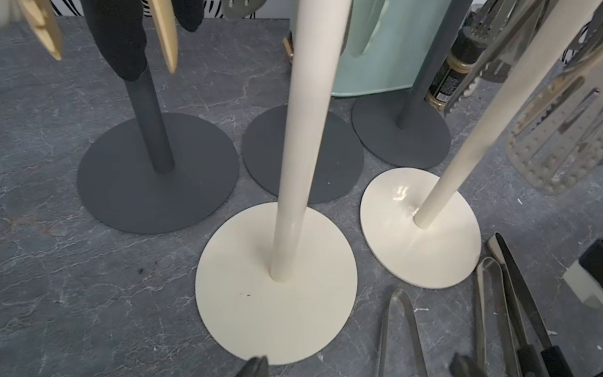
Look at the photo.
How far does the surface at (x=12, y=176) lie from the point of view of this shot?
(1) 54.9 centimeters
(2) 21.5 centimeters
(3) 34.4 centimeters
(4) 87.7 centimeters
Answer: 3
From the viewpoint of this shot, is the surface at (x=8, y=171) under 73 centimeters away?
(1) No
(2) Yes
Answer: 2
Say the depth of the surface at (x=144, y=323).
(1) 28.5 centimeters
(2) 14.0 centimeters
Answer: 1
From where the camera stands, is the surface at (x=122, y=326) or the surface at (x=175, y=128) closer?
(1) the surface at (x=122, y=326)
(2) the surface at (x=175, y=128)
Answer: 1
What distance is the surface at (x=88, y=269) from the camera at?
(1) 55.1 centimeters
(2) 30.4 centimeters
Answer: 2
